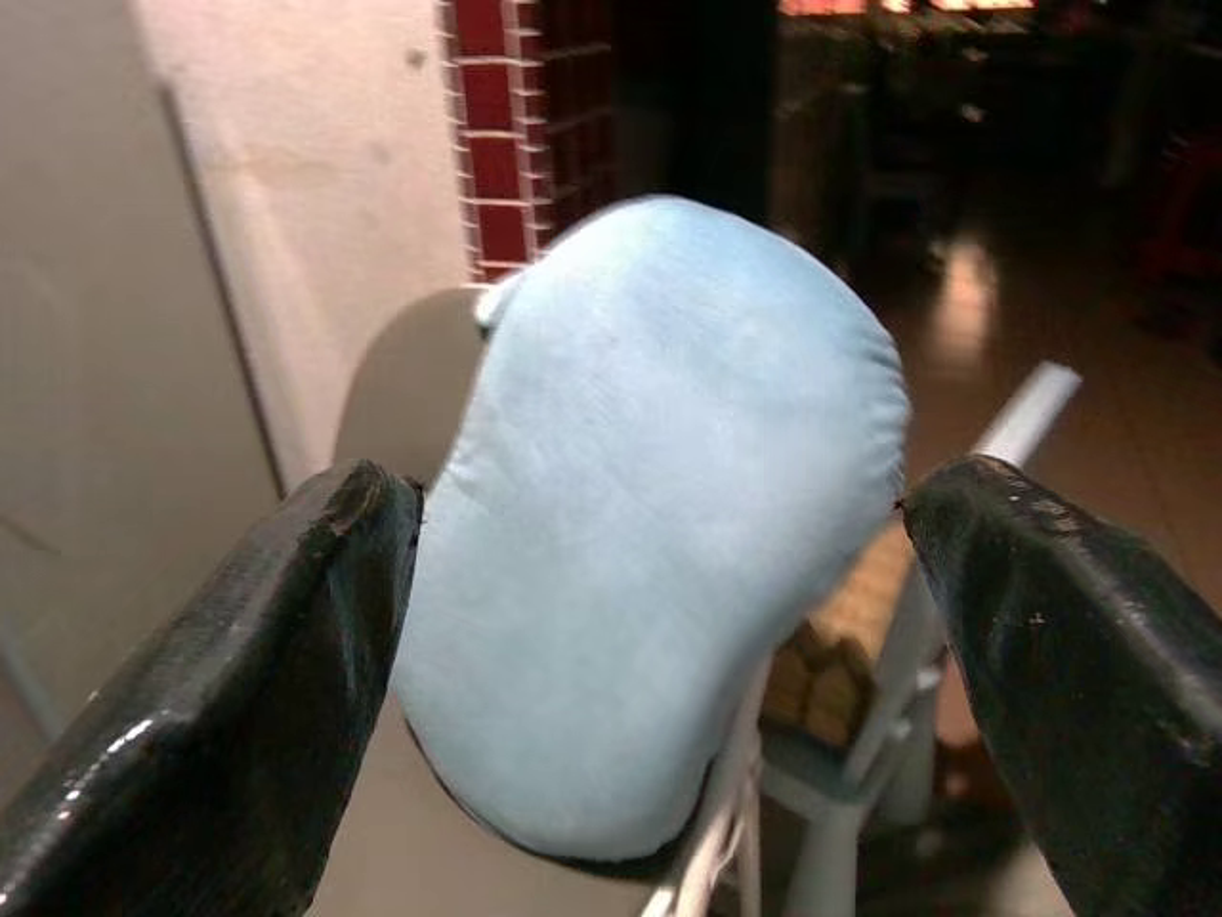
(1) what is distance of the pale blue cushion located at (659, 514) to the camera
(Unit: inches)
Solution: About 19in
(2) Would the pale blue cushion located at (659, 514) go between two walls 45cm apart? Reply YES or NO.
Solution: YES
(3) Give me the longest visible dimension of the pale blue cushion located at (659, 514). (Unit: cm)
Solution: About 47cm
